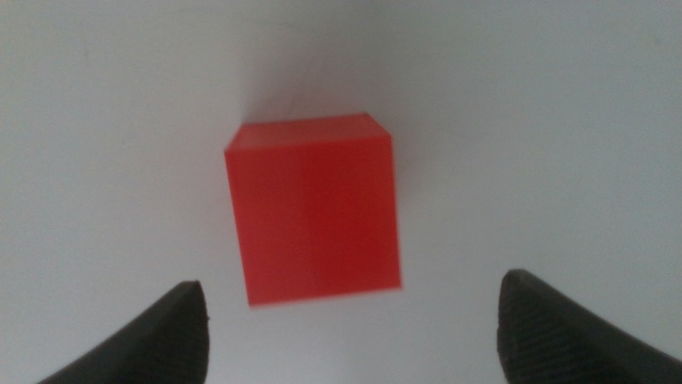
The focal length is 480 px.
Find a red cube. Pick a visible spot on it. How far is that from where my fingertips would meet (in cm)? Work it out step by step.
Where the fingertips would meet: at (356, 318), depth ≈ 11.9 cm
Red cube: at (312, 210), depth ≈ 13.8 cm
Forward = object depth - fingertip depth = 13.8 - 11.9 = 1.9 cm
Right of the fingertips ≈ -1.2 cm
Down from the fingertips ≈ -2.6 cm
Distance = √(forward² + right² + down²) = √(1.9² + (-1.2)² + (-2.6)²) = 3.4 cm
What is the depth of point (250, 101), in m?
0.182
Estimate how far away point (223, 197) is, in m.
0.189
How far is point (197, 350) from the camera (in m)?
0.112
